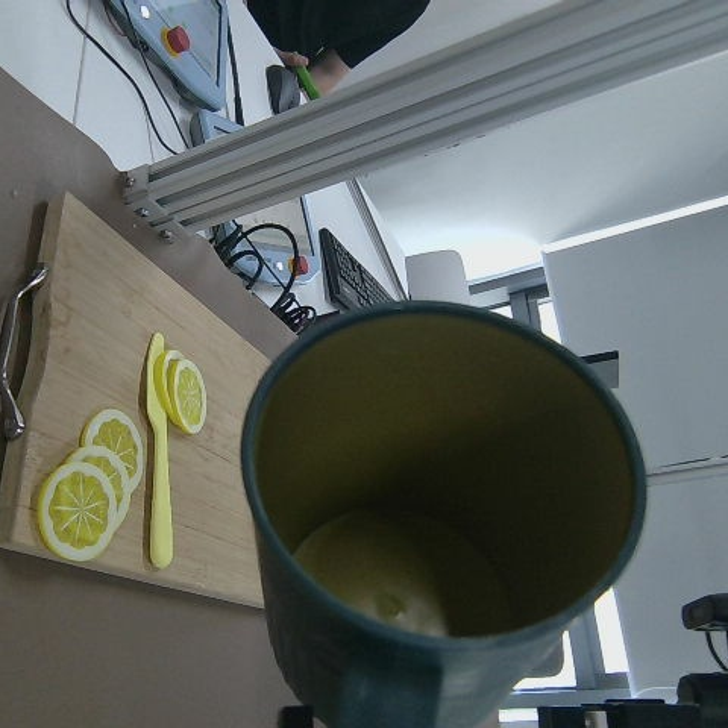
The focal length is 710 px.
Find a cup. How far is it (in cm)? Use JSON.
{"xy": [443, 469], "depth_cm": 18.7}
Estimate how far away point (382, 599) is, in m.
0.191
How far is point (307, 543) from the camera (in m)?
0.204
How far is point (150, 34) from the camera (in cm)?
81.6
